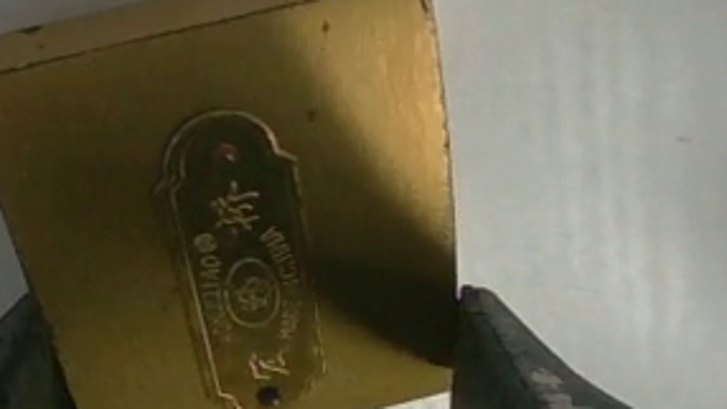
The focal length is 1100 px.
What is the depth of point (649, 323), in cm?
19.9
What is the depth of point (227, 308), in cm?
13.0
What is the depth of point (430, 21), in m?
0.117
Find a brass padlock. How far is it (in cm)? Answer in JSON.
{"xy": [209, 125], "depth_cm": 11.7}
